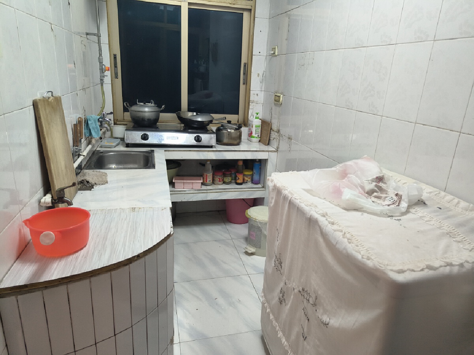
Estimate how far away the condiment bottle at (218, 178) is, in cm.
286.3
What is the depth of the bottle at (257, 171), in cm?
282.8
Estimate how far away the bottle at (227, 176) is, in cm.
280.7
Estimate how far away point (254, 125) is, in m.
2.955
